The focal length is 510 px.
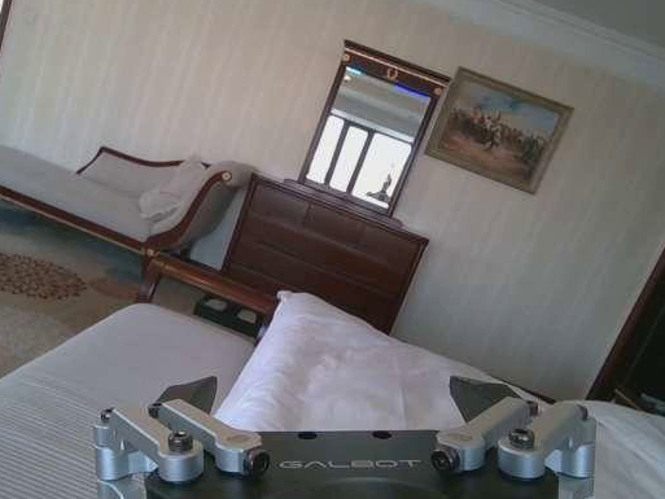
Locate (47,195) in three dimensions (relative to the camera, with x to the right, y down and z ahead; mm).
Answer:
(-1695, -324, 2961)

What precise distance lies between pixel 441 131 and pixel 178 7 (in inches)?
78.15

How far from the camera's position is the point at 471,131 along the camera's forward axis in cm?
351.5

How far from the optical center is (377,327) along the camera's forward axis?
325.2 cm

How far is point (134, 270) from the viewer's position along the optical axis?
3.250 metres

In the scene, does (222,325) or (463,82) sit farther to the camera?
(463,82)

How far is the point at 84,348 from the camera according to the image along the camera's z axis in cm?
121.8

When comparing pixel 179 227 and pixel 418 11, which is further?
pixel 418 11

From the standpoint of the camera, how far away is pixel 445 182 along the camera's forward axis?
3574 mm

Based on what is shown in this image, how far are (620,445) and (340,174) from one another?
2436mm

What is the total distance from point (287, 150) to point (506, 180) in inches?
59.50

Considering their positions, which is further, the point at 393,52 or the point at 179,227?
the point at 393,52

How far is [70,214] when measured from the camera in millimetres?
2964

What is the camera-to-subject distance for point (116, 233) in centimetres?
296.5

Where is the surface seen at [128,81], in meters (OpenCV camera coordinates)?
(-1.435, -1.188, 3.574)

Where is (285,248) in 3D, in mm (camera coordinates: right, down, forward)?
(-294, -5, 3201)

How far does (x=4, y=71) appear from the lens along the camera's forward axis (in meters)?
3.596

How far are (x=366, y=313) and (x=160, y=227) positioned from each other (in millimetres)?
1364

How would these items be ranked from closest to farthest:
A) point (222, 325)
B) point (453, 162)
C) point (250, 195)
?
point (222, 325)
point (250, 195)
point (453, 162)

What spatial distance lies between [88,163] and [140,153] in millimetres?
372

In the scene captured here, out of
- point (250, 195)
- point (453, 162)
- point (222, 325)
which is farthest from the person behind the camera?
point (453, 162)

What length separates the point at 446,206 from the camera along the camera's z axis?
141.59 inches

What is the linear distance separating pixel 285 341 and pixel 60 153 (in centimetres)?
313.2
